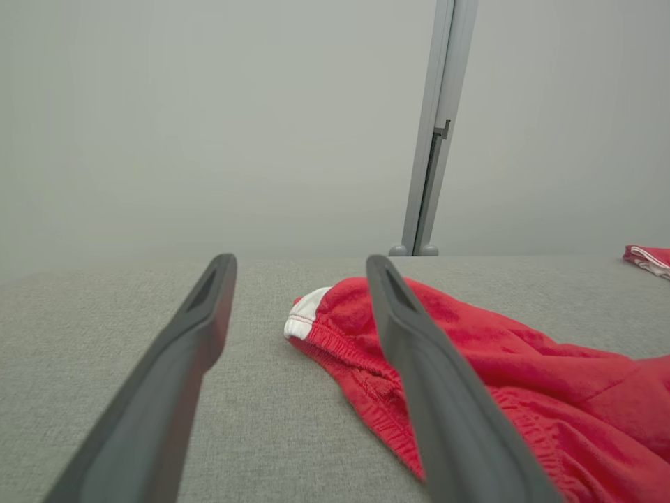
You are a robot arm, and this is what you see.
The camera sees the surface at column 137, row 326 at a depth of 30.3 cm.
As far as I can tell, the surface at column 47, row 449 is 19.7 cm from the camera.
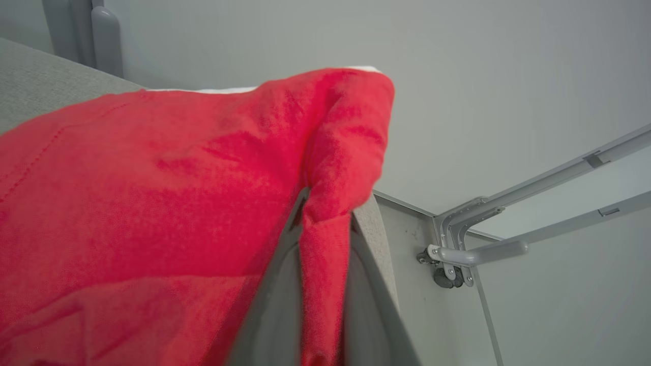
The camera sees the surface at column 189, row 76 at a depth of 46.8 cm.
As far as I can tell, the surface at column 133, row 57 is 43.3 cm from the camera.
